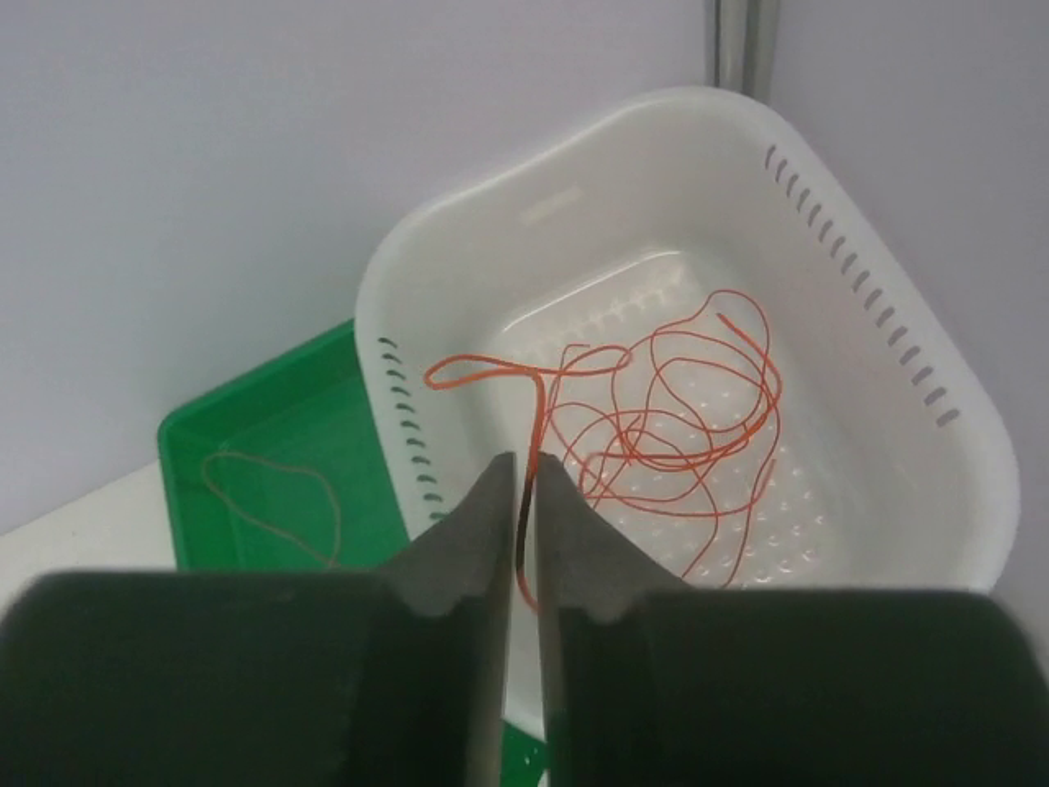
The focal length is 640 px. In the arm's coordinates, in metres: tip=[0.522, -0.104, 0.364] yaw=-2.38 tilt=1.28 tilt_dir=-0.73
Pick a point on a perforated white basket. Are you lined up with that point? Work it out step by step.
Perforated white basket: pixel (690, 195)
Where the gripper would land if it went straight down: (648, 592)
Gap right in the image ≈ 0.058 m
Gap up in the image ≈ 0.271 m
Image right, in the arm's axes = (cos(yaw), sin(yaw)) = (cos(-2.38), sin(-2.38)) = (-0.724, -0.690)
Image up, in the arm's axes = (-sin(yaw), cos(yaw)) = (0.690, -0.724)
Move = gap right × image right + gap up × image up = 0.058 × (-0.724, -0.690) + 0.271 × (0.690, -0.724) = (0.145, -0.236) m
New position = tip + move = (0.522, -0.104) + (0.145, -0.236) = (0.667, -0.340) m
Length of the move = √(0.145² + (-0.236)²) = 0.277 m
Lined up (within 0.02 m)? 0.277 ≥ 0.02, so no
